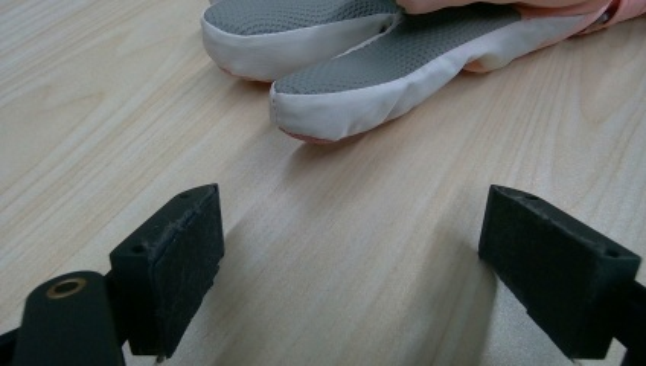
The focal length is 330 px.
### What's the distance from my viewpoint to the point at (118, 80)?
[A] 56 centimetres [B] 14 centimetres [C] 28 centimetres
B

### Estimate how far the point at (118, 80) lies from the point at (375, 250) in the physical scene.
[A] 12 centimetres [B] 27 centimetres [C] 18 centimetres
A

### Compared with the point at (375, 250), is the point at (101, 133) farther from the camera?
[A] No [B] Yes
B

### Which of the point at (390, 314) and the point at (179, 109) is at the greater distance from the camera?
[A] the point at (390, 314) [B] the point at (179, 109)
B

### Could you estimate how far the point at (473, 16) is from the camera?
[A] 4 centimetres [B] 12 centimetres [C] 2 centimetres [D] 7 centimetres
B

